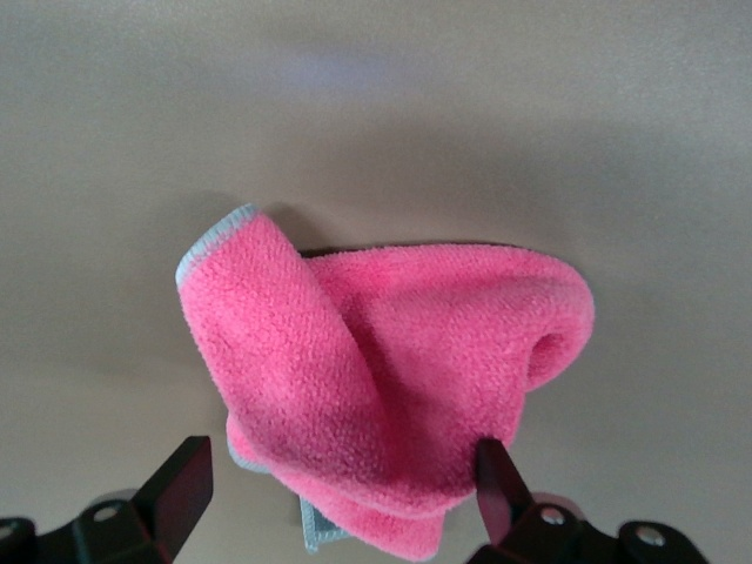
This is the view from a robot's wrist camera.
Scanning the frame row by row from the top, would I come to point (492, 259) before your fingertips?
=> Yes.
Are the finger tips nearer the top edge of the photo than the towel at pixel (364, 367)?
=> No.
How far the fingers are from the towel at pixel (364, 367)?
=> 3.4 centimetres.
